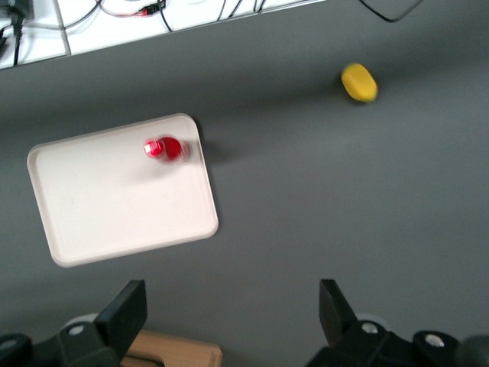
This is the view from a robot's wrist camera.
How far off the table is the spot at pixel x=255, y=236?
roughly 0.0 centimeters

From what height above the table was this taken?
roughly 64.1 centimeters

